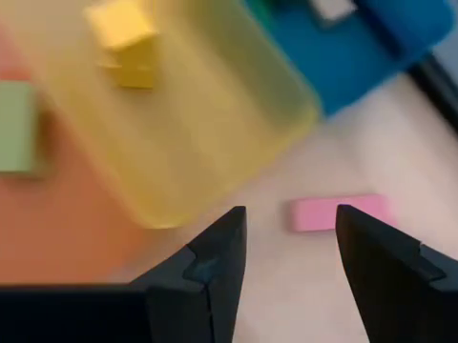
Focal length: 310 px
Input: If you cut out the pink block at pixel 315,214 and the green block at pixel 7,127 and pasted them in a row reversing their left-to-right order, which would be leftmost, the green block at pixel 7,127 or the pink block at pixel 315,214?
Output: The pink block
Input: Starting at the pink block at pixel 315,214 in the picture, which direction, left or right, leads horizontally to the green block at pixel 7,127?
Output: Left
